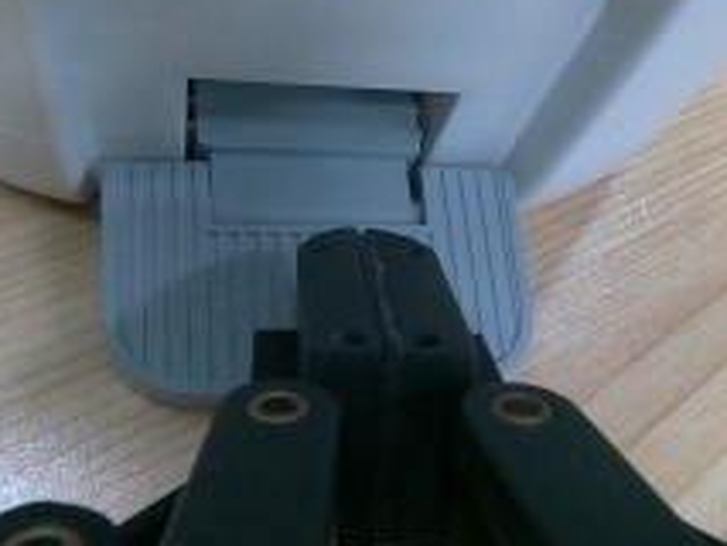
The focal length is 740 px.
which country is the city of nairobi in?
nairobi is in kenya.
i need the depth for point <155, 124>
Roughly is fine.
roughly 0.11 m
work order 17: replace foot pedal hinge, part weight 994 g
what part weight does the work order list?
the work order lists a part weight of 994 g.
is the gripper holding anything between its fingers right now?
no, its fingers are closed together with nothing visible between them.
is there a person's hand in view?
no, there's no hand in view.
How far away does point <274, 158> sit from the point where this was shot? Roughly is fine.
roughly 0.12 m
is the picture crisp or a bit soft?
it's a bit soft and blurry, without much fine detail.
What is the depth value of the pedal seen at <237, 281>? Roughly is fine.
roughly 0.11 m
